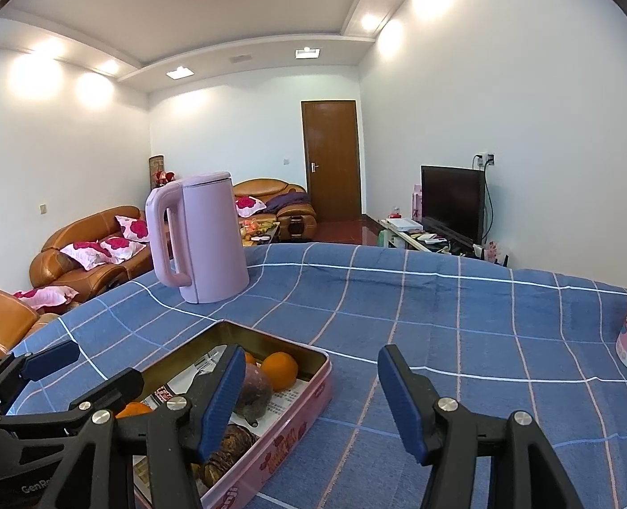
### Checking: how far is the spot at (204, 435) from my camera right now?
6 cm

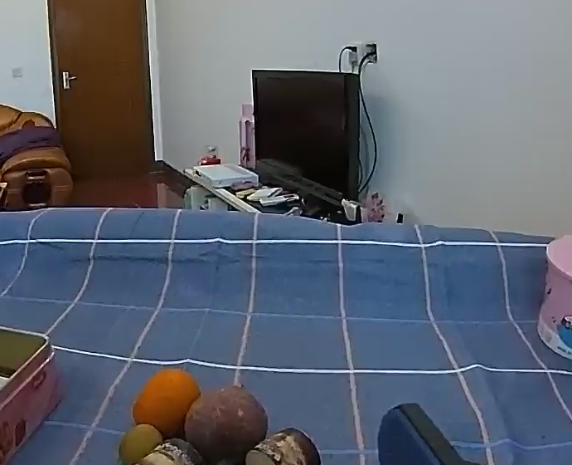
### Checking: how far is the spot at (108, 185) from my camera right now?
408 cm

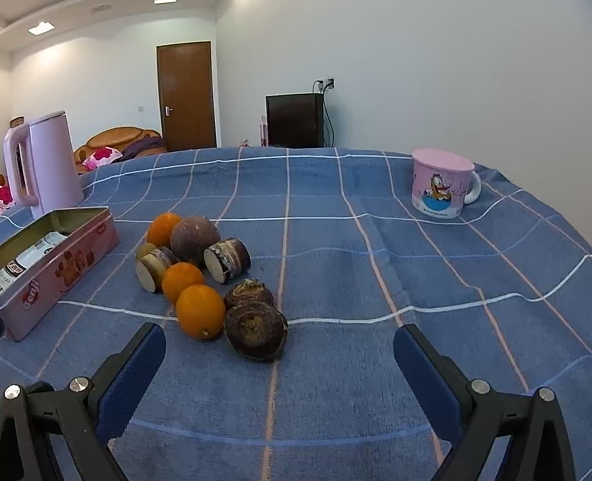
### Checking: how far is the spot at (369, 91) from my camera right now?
132 cm

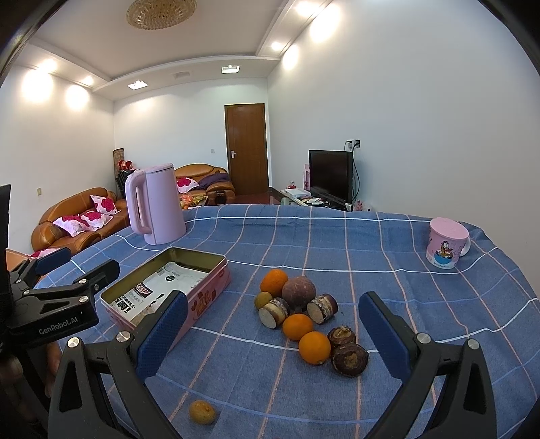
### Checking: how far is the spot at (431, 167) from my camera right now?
91 cm

